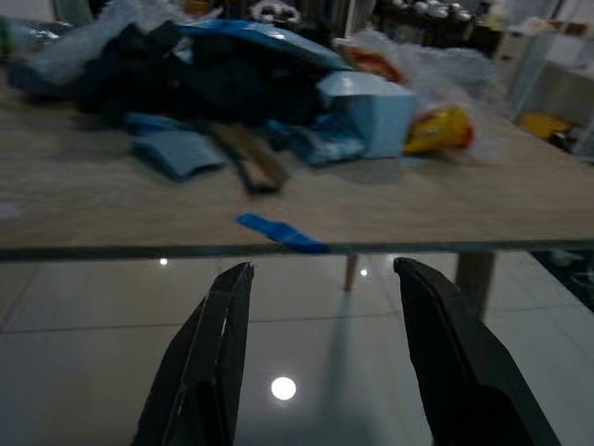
- Can you tell me which is farther away, the spot at pixel 131,49 or the spot at pixel 47,167?
A: the spot at pixel 131,49
B: the spot at pixel 47,167
- A
- Measure the straight-line distance from the spot at pixel 94,95 to the spot at pixel 133,150.
A: 7.3 cm
B: 15.3 cm
- A
- At what distance from the camera does the spot at pixel 220,182 appear?
A: 33.5 cm
B: 16.5 cm
- A
- Looking at this photo, what's the depth of the spot at pixel 133,150?
A: 59.5 cm
B: 36.5 cm
- B
